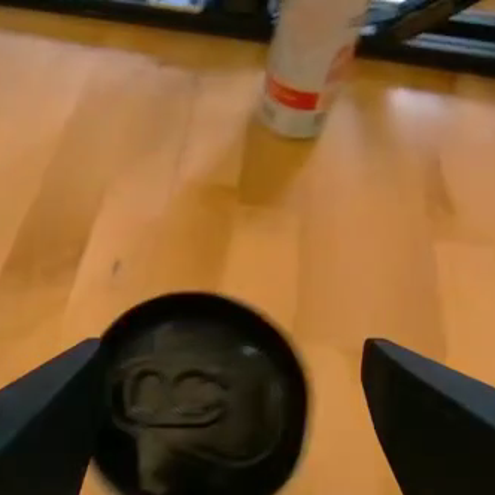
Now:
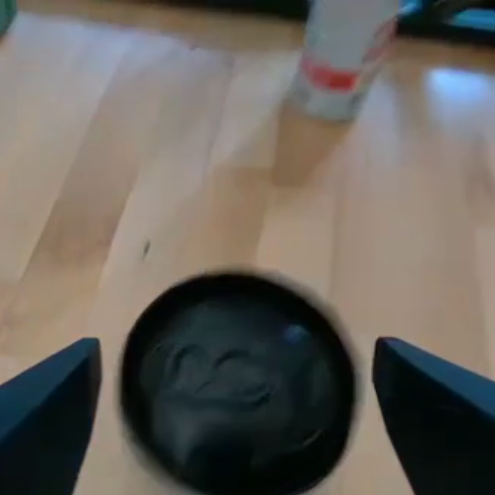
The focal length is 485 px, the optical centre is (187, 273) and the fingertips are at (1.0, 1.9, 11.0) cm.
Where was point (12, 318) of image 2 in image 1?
out of view
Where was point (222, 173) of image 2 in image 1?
[190, 190]
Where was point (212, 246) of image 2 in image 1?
[181, 264]
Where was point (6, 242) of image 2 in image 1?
out of view
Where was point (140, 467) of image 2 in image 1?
[102, 491]
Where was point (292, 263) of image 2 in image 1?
[260, 279]
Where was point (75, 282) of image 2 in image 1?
[44, 301]
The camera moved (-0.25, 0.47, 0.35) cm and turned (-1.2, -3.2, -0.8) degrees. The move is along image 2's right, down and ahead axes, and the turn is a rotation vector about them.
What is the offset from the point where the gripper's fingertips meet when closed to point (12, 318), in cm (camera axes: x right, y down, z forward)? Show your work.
Match in image 1: out of view, so can't triangulate
Depth by eye ≈ 28.5 cm
Right of the camera = (x − centre x) × depth ÷ focal length = (12 − 187) × 28.5 ÷ 485 = -10.3 cm
Down from the camera = (y − centre y) × depth ÷ focal length = (318 − 273) × 28.5 ÷ 485 = 2.6 cm
From the fingertips = (right, down, depth) − fingertips = (-10.3, 2.6, 28.5) − (1.0, 1.9, 11.0) = (-11.3, 0.7, 17.5) cm
Between the fingers? no
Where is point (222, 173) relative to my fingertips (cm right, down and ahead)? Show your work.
Match in image 1: (190, 190)
Lens distortion: small
With the camera's turn undone = (190, 190) rotated by (1.2, 3.2, 0.8) degrees = (218, 180)
Shift in y = 180 − 173 = 7 px, too small to triangulate
Depth by eye ≈ 34.6 cm
Right of the camera = (x − centre x) × depth ÷ focal length = (222 − 187) × 34.6 ÷ 485 = 2.5 cm
Down from the camera = (y − centre y) × depth ÷ focal length = (173 − 273) × 34.6 ÷ 485 = -7.1 cm
From the fingertips = (right, down, depth) − fingertips = (2.5, -7.1, 34.6) − (1.0, 1.9, 11.0) = (1.5, -9.0, 23.6) cm
Between the fingers? no
